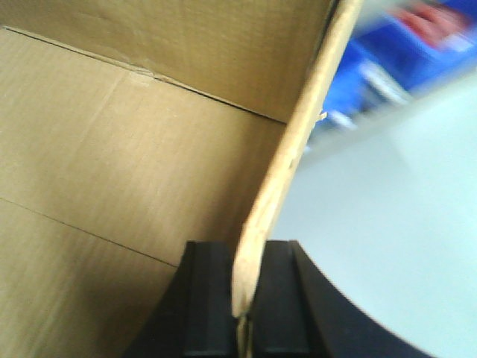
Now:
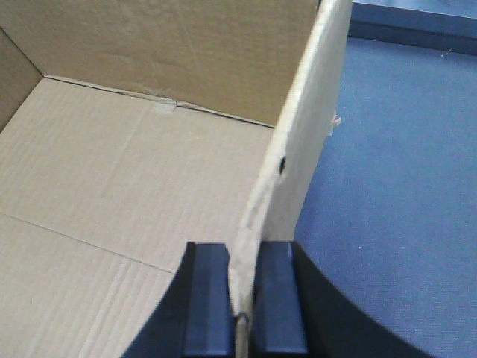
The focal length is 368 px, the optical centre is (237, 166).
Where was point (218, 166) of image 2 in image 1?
[197, 154]
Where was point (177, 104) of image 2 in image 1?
[154, 76]
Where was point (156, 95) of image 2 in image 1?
[132, 63]
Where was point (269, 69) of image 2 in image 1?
[264, 55]
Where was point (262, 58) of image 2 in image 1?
[258, 42]
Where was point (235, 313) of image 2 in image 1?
moved
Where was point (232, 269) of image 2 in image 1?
moved
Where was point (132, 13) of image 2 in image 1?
out of view
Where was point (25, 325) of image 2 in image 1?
out of view
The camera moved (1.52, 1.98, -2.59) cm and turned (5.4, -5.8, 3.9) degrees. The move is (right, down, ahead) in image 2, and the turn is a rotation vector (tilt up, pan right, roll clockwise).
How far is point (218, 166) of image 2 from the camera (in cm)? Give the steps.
Match in image 1: (197, 154)
Lens distortion: small
Without the rotation = (197, 154) rotated by (-5.4, 5.8, -3.9) degrees = (235, 190)
Shift in y = 190 - 166 = 24 px
Pixels from centre = 190 - 166 = 24 px
Depth = (focal length * move down - pixels from centre * move ahead) / shift = (368 * 1.98 - 24 * (-2.59)) / 24 = (728.64 - (-62.16)) / 24 = 790.8 / 24 = 32.9 cm
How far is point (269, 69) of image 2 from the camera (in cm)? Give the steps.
Match in image 1: (264, 55)
Lens distortion: small
Without the rotation = (264, 55) rotated by (-5.4, 5.8, -3.9) degrees = (294, 88)
Shift in x = 294 - 269 = 25 px
Pixels from centre = 294 - 237 = 57 px
Depth = (focal length * move right - pixels from centre * move ahead) / shift = (368 * 1.52 - 57 * (-2.59)) / 25 = (559.36 - (-147.63)) / 25 = 706.99 / 25 = 28.3 cm
